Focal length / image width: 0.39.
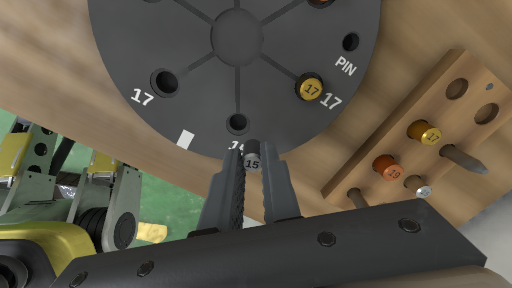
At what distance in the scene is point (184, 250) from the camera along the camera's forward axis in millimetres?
62

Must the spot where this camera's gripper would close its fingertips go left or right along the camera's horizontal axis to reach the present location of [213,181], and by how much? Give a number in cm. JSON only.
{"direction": "left", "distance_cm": 2.1}

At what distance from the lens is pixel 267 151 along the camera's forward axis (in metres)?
0.132

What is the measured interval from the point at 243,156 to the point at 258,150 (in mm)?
12

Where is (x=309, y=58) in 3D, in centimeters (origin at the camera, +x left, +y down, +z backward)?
(-4.1, -6.6, -16.4)

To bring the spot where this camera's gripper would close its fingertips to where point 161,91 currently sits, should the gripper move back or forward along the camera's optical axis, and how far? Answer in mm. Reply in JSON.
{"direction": "forward", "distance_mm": 23}

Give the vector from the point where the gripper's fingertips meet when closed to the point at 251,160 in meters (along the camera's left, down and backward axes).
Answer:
(0.001, 0.002, 0.011)

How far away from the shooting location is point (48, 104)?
201 millimetres

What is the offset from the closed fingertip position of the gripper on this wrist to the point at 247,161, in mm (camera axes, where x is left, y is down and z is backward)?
(3, 2, 11)

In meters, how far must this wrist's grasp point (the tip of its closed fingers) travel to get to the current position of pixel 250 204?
0.125

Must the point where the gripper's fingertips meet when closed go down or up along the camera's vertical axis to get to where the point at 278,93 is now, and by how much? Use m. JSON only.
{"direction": "up", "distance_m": 0.051}

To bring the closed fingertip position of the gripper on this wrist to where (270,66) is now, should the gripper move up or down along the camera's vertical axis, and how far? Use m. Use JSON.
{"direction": "up", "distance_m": 0.070}

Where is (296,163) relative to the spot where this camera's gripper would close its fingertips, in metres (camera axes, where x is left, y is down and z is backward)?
(-0.047, 0.012, -0.082)

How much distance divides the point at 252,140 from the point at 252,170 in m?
0.025

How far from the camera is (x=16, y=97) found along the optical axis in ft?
0.649

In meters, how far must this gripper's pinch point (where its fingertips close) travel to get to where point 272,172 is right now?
0.044

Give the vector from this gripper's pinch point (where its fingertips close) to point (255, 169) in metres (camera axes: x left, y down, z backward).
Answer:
(-0.002, 0.008, 0.008)

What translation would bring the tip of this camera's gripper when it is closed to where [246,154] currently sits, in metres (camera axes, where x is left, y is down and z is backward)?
(0.004, -0.002, 0.011)

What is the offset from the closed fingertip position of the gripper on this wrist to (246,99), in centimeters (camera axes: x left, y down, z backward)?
(0.6, -4.6, -2.5)

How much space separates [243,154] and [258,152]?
0.035 feet
